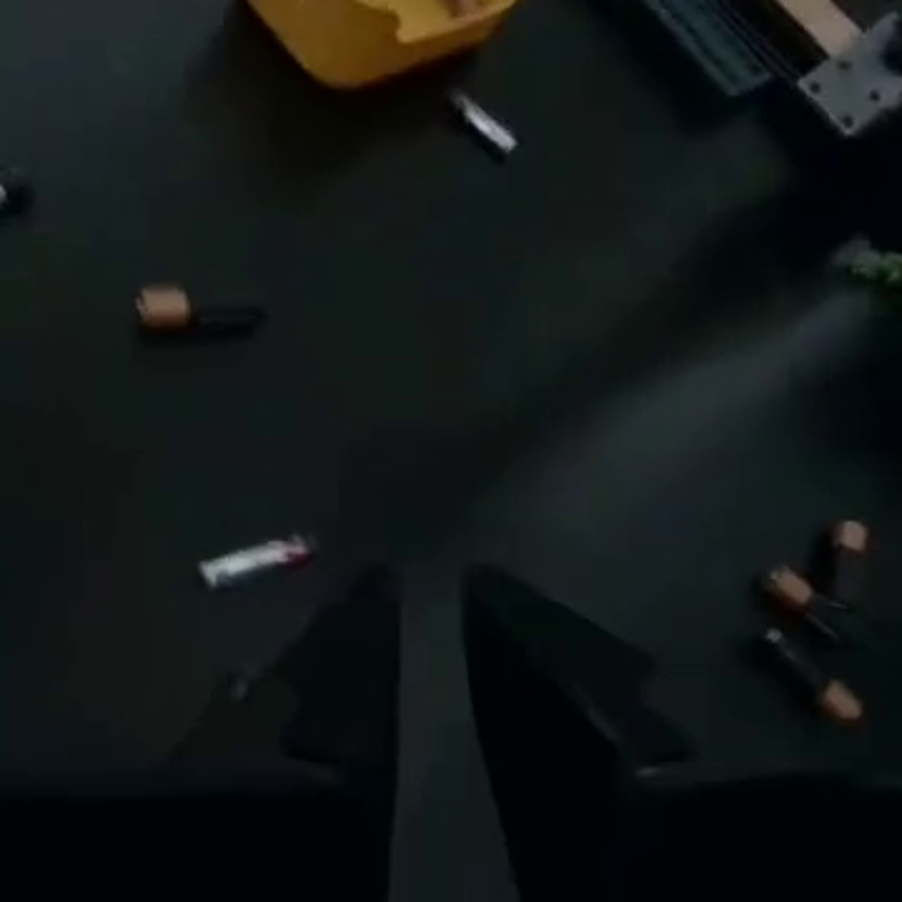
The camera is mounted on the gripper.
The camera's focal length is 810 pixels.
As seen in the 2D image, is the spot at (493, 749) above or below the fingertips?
below
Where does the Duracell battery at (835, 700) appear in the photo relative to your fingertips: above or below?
below
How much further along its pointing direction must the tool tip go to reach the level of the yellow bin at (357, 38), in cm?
32.2 cm
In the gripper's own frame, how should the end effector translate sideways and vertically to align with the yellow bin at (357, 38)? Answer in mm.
10 mm left, 110 mm up
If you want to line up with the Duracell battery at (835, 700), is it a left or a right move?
right
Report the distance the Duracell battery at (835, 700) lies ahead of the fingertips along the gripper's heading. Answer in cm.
20.2 cm
